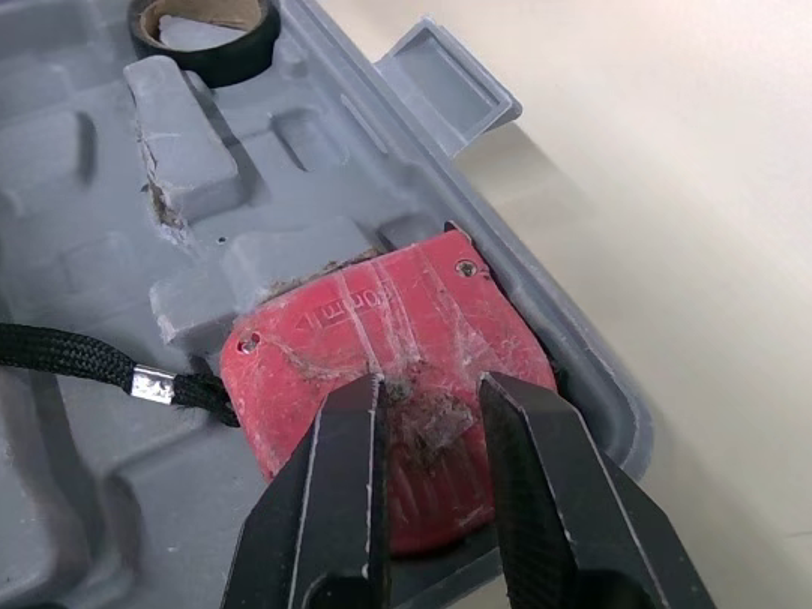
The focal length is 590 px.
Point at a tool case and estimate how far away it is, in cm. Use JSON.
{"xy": [69, 510], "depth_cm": 10.1}
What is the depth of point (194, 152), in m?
0.140
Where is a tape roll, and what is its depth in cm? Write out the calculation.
Position in the image: (236, 60)
Opposite edges: (134, 43), (273, 43)
Size in the image = 273 - 134 = 139 px
Physical size ≈ 3.8 cm
Depth = focal length * physical size / size in the image = 590 * 3.8 / 139 = 16.1 cm
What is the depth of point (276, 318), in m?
0.108
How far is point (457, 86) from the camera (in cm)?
13.8
